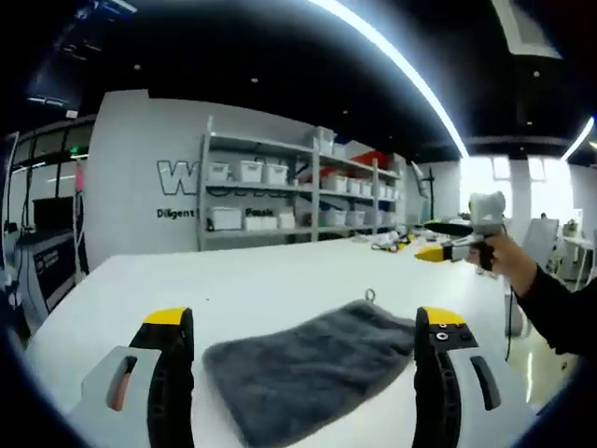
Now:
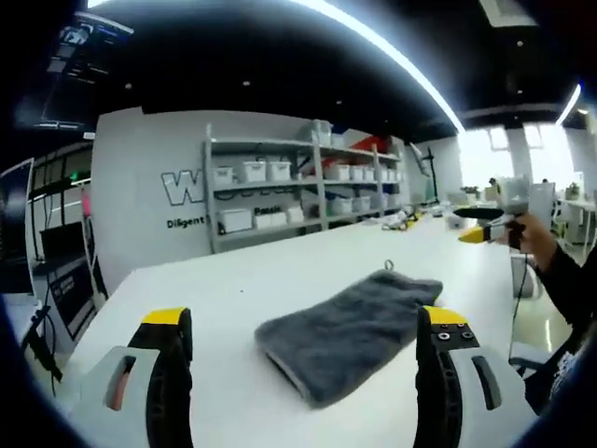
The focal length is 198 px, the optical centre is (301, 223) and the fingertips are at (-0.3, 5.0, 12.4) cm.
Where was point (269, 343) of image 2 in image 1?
[214, 369]
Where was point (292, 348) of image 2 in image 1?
[236, 382]
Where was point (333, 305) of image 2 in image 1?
[296, 336]
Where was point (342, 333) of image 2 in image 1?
[299, 374]
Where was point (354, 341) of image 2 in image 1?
[311, 385]
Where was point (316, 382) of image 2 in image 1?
[252, 427]
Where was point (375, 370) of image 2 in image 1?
[325, 423]
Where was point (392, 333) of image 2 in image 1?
[357, 383]
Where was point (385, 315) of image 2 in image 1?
[354, 358]
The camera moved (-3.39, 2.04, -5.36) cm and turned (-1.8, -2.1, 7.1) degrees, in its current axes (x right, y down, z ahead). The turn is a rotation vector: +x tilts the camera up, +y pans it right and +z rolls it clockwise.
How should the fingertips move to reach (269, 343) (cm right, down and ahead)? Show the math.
Same point in image 1: (214, 369)
Lens distortion: too large to triangulate
Depth by eye ≈ 24.5 cm
Right of the camera ≈ -4.7 cm
Down from the camera ≈ 17.3 cm
From the fingertips = (right, down, depth) - fingertips = (-4.7, 17.3, 24.5) - (-0.3, 5.0, 12.4) = (-4.4, 12.3, 12.1) cm
Between the fingers? no
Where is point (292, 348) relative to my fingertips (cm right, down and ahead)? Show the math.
Same point in image 1: (236, 382)
Lens distortion: too large to triangulate
Depth by eye ≈ 23.1 cm
Right of the camera ≈ -1.3 cm
Down from the camera ≈ 17.1 cm
From the fingertips = (right, down, depth) - fingertips = (-1.3, 17.1, 23.1) - (-0.3, 5.0, 12.4) = (-1.0, 12.1, 10.7) cm
Between the fingers? no
